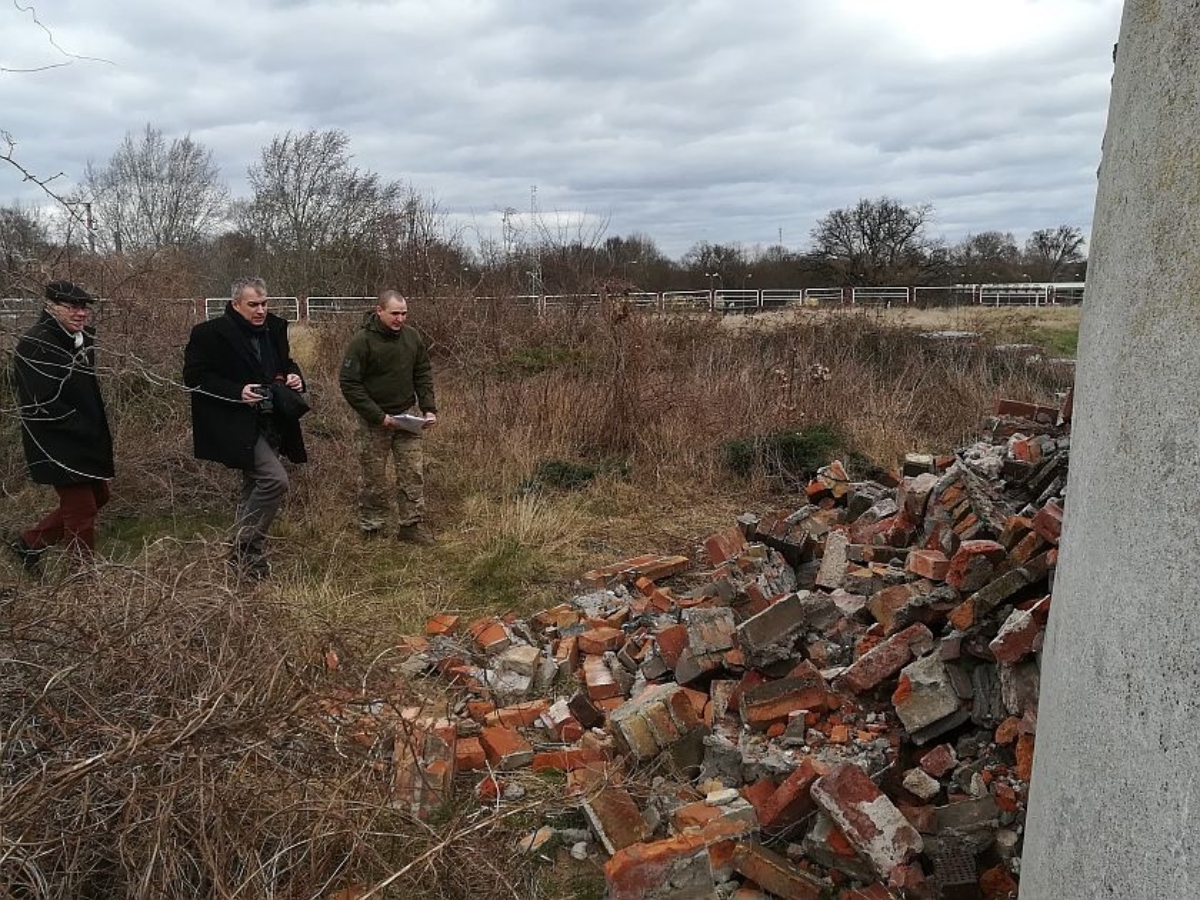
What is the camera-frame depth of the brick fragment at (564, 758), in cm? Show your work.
Opposite edges: (530, 764), (607, 758)
True size across the view ≈ 35.8 cm
Size in pixels = √((607 − 530)² + (764 − 758)²) = 77 px
Focal length ≈ 840 px
Depth = focal length × true size / size in pixels = 840 × 35.8 / 77 = 390.5 cm
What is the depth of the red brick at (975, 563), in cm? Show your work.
Opposite edges: (992, 540), (957, 591)
True size across the view ≈ 28.6 cm
Size in pixels = √((992 − 957)² + (591 − 540)²) = 62 px
Depth = focal length × true size / size in pixels = 840 × 28.6 / 62 = 387.5 cm
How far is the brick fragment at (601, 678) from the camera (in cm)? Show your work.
Opposite edges: (591, 655), (602, 700)
True size across the view ≈ 25.0 cm
Size in pixels = √((602 − 591)² + (700 − 655)²) = 46 px
Depth = focal length × true size / size in pixels = 840 × 25.0 / 46 = 456.5 cm
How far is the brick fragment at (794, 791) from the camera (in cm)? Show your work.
Opposite edges: (823, 765), (764, 830)
True size across the view ≈ 33.4 cm
Size in pixels = √((823 − 764)² + (830 − 765)²) = 88 px
Depth = focal length × true size / size in pixels = 840 × 33.4 / 88 = 318.8 cm
